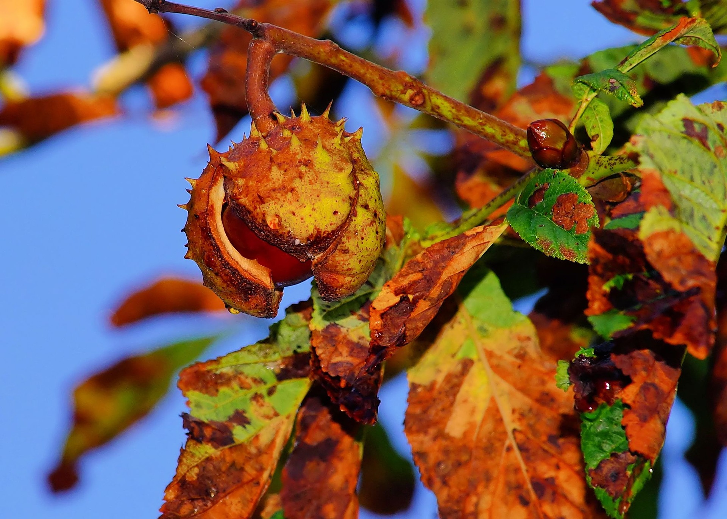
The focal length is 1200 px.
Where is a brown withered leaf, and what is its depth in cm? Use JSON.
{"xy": [239, 424], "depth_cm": 32.5}
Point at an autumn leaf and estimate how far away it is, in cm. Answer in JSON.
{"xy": [352, 338], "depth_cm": 30.6}
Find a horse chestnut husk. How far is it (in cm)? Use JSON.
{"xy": [286, 214], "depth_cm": 27.5}
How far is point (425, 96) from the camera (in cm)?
28.2
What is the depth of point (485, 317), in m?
0.333
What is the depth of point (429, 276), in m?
0.287
